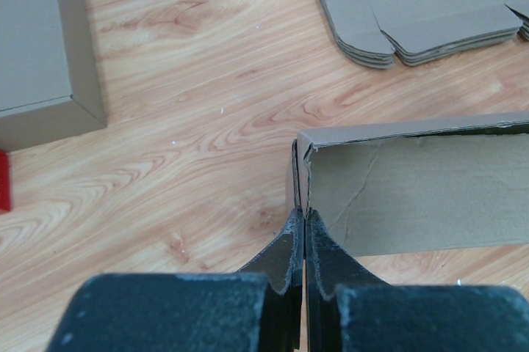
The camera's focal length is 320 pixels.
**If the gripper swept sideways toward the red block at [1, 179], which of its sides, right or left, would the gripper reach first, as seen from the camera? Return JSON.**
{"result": "right"}

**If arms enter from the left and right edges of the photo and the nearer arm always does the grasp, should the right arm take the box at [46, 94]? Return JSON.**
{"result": "no"}

